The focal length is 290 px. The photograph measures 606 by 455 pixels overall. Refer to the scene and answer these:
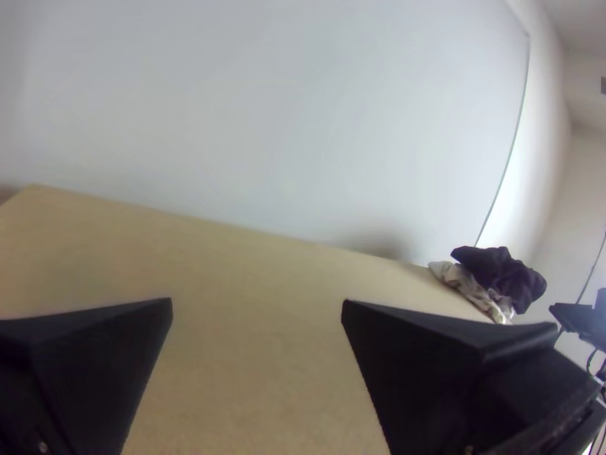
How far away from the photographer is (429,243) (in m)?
1.026

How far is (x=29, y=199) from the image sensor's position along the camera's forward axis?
0.300 m

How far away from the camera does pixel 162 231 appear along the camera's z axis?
1.329ft

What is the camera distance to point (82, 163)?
49.7cm

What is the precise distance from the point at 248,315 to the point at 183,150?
0.433 meters

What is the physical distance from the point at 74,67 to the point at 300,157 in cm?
57.7

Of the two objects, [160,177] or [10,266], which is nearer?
[10,266]

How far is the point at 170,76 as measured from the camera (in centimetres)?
50.6

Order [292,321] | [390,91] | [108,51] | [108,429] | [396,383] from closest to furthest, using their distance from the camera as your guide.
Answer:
1. [108,429]
2. [396,383]
3. [292,321]
4. [108,51]
5. [390,91]

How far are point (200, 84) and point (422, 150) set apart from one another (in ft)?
2.172

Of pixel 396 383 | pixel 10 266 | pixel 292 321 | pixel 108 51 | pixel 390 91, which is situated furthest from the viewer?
pixel 390 91

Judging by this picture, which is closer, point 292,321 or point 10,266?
point 10,266

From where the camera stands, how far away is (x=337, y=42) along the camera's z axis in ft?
1.990

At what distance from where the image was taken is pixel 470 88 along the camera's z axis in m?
0.816

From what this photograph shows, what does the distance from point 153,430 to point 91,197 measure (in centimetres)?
41.8

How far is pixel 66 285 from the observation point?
0.212 meters

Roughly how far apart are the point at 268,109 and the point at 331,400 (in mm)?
583

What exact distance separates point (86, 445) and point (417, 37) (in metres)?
0.961

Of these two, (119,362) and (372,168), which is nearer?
(119,362)

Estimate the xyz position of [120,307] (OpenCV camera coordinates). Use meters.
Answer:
(-0.050, 0.023, 0.067)

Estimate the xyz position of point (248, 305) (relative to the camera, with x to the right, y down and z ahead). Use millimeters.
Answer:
(-62, 92, 329)

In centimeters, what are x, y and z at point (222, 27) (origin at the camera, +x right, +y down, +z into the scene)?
(-15.4, -43.4, 50.1)

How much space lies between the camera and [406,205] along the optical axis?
89.7cm
